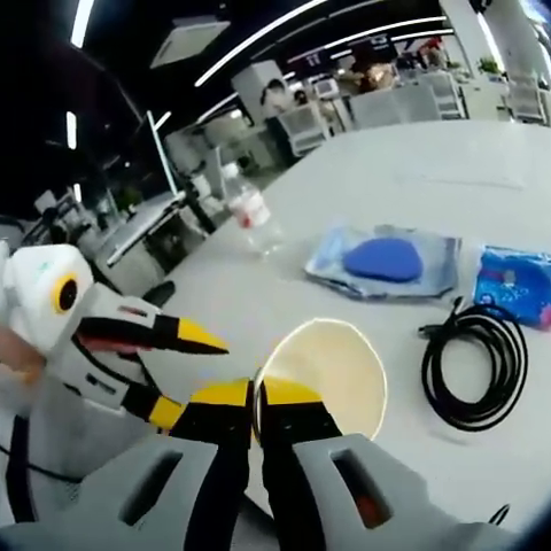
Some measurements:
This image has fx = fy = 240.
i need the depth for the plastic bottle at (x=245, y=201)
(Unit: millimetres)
approx. 388 millimetres
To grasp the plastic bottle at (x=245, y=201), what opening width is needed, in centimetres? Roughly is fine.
approx. 6 centimetres
